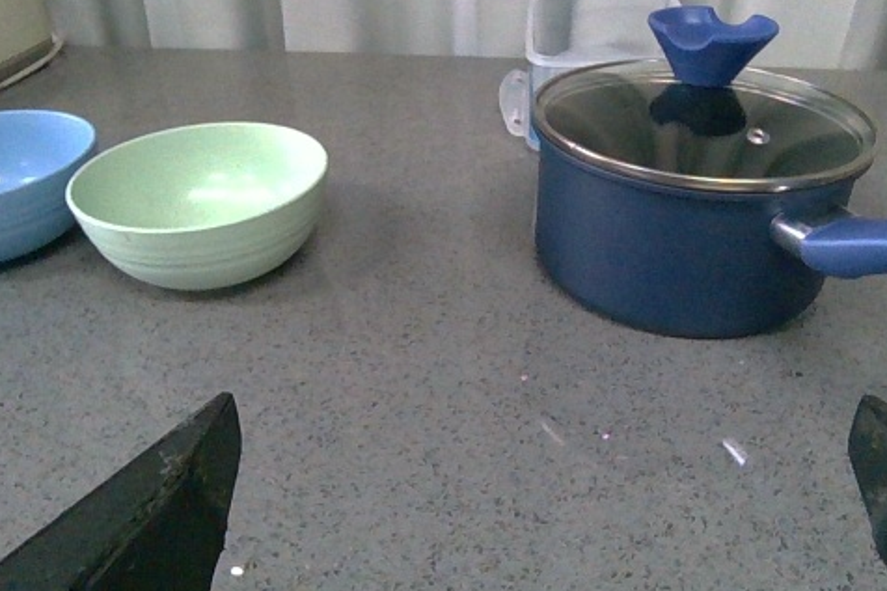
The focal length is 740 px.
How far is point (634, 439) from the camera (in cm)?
30.6
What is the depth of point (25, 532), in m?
0.267
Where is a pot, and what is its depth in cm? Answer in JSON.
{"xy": [695, 219], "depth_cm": 32.4}
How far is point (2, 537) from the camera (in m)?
0.265
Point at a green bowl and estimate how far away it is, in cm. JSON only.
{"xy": [202, 206], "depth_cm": 45.6}
